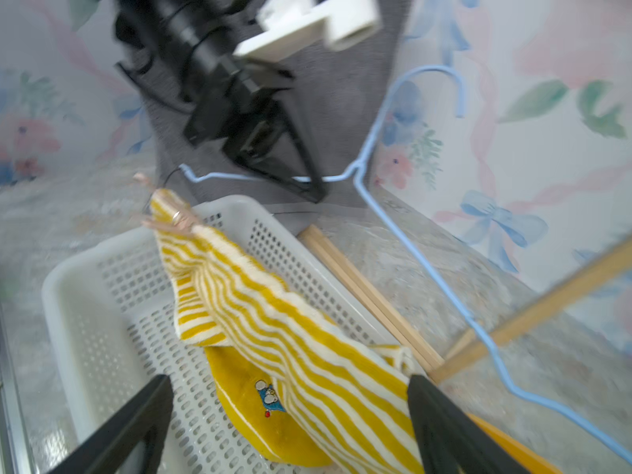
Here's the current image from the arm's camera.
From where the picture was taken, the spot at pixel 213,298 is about 24.6 cm away.
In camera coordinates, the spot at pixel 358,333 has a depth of 31.4 cm.
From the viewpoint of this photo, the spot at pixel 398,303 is 46.6 cm away.
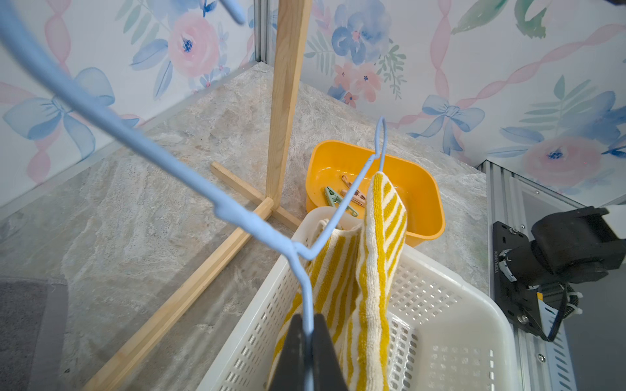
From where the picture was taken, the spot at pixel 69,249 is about 30.3 cm away.
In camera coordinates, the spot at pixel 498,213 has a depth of 50.9 cm.
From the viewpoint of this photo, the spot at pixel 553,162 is 55.2 cm away.
